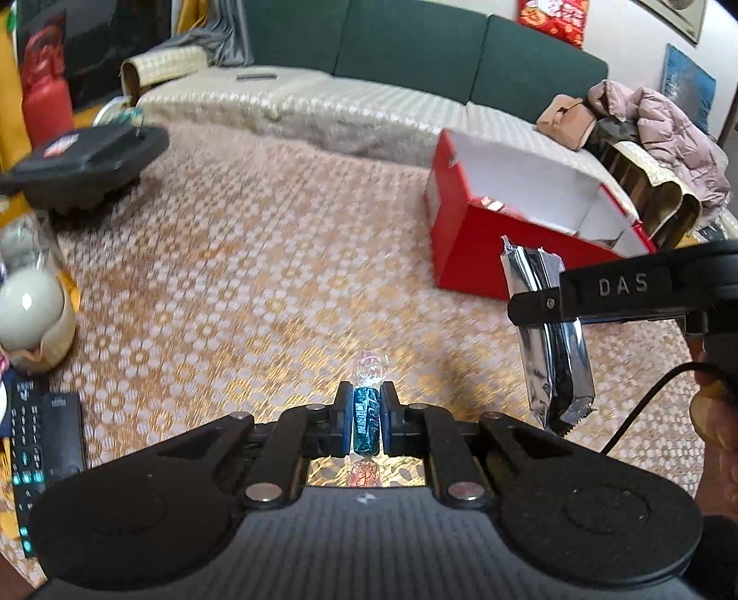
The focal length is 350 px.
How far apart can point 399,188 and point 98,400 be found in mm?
457

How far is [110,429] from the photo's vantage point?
0.655 ft

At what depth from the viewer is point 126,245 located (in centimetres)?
33.1

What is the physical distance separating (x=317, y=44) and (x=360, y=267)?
58.40 inches

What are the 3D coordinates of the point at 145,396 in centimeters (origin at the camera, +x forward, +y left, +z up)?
(22.6, 17.3, -7.0)

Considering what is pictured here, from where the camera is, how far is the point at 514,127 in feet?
3.646

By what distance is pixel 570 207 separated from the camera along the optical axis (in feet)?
1.528

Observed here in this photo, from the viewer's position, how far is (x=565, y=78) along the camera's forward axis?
1.099 metres

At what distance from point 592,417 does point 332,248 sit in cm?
32.4

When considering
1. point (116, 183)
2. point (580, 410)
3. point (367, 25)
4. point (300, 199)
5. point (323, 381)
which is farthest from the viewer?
point (367, 25)

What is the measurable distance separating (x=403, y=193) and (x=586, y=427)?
0.381m

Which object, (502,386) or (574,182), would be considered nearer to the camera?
(502,386)

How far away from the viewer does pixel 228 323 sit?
0.939 feet

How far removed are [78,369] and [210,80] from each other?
1369 millimetres

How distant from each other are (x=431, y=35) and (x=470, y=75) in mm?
253

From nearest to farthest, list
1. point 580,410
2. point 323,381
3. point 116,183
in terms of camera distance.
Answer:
point 580,410 < point 323,381 < point 116,183

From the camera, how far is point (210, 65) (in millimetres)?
1272

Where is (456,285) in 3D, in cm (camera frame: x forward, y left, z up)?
(34.6, -9.3, 2.2)

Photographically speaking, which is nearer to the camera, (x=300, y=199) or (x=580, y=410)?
(x=580, y=410)

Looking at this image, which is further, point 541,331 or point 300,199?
point 300,199

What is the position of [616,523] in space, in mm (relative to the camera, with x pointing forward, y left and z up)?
(40, -44, -38)

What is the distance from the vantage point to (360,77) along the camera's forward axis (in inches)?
51.82

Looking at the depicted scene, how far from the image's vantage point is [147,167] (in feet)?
1.489
